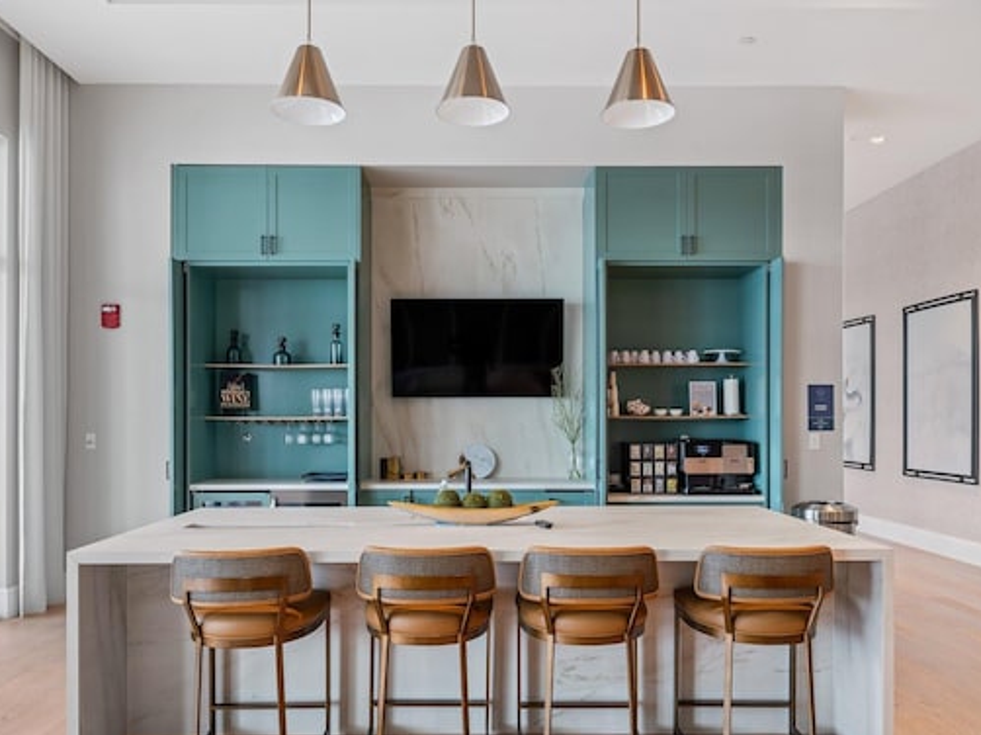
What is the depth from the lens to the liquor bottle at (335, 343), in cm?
503.5
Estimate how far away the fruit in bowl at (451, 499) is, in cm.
295.3
